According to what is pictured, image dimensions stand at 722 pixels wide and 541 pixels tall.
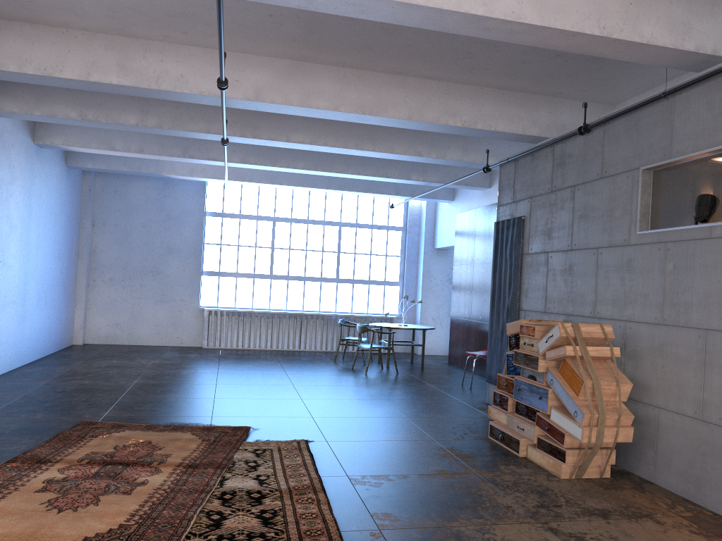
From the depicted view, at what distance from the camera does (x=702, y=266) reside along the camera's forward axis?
4.83 metres

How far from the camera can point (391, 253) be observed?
14911mm

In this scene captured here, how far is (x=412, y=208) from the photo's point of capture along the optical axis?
14909 millimetres

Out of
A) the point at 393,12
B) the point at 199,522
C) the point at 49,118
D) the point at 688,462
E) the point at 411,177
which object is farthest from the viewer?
the point at 411,177

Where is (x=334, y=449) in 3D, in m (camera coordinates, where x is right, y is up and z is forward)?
(-0.49, -1.53, 5.75)

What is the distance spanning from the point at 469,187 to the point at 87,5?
732 cm

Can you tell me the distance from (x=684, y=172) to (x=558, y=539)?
10.5 ft

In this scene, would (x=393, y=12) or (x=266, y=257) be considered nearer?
(x=393, y=12)

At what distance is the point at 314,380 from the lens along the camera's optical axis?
389 inches

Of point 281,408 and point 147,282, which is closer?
point 281,408

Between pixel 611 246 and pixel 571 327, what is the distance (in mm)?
1122

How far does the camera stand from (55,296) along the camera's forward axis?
11.4m

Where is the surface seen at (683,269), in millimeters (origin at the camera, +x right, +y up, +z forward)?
(2385, 119, 5032)

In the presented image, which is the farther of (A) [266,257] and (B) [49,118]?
(A) [266,257]

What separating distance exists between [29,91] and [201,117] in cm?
209

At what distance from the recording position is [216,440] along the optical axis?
18.8 ft

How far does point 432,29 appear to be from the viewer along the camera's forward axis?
4.67m

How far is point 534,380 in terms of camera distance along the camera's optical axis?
5.90 metres

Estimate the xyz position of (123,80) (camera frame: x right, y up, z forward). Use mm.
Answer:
(-2731, 2106, 6457)

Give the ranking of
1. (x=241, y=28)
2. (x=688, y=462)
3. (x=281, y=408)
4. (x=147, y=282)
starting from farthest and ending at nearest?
(x=147, y=282)
(x=281, y=408)
(x=241, y=28)
(x=688, y=462)

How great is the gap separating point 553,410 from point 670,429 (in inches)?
36.6

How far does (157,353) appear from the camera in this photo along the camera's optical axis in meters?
12.1

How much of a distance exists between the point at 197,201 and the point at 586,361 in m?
10.6
